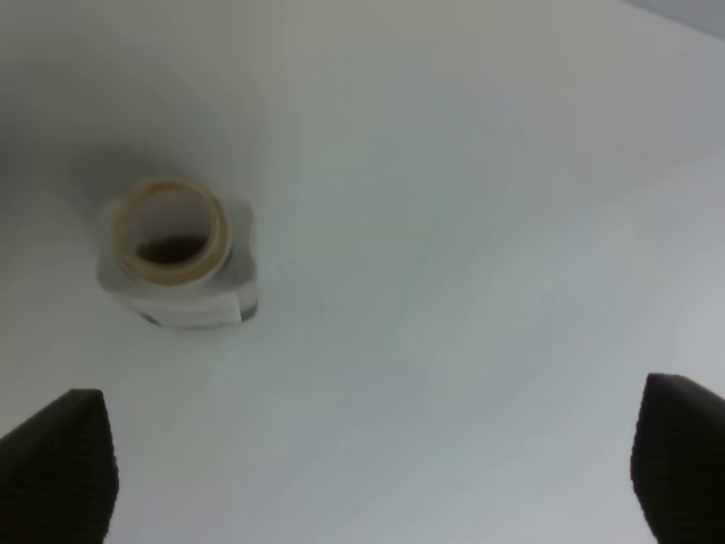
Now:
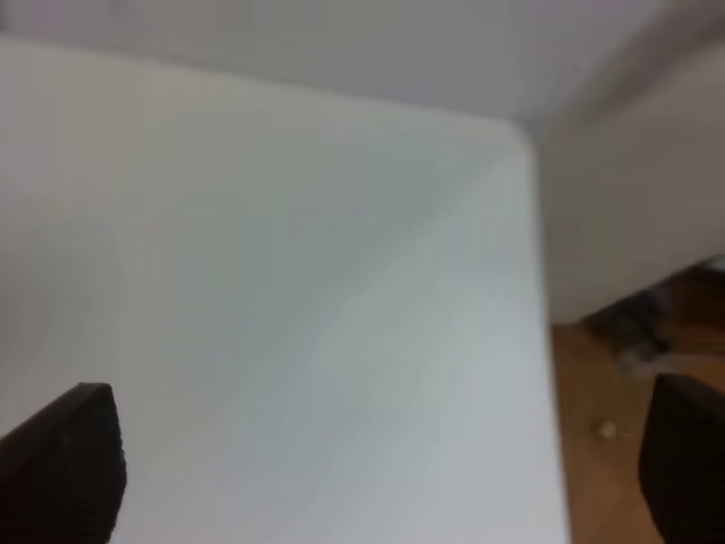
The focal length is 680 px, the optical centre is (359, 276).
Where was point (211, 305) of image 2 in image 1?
[447, 186]
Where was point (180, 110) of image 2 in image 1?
out of view
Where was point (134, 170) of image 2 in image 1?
[406, 37]
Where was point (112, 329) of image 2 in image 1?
[355, 184]
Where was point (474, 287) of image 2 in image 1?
[717, 237]
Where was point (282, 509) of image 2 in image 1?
[469, 393]
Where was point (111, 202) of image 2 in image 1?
[379, 64]
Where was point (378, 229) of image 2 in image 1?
[631, 152]
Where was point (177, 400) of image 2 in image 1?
[397, 265]
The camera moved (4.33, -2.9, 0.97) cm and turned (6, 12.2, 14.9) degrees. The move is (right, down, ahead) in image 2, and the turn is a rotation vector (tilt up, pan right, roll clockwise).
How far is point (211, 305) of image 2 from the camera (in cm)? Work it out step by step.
In image 1: (447, 186)
Lens distortion: small
Corrected for the turn = (447, 186) rotated by (-6, -12.2, -14.9) degrees = (286, 257)
Shift in x = 286 - 211 = 75 px
Pixels from centre = 286 - 359 = -73 px
Depth = (focal length × move right - pixels from centre × move ahead) / shift = (680 × 4.33 - (-73) × 0.97) / 75 = (2944.4 - (-70.81)) / 75 = 3015.21 / 75 = 40.2 cm
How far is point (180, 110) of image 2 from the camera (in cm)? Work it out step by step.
In image 1: out of view, so can't triangulate
Depth by eye ≈ 44.6 cm
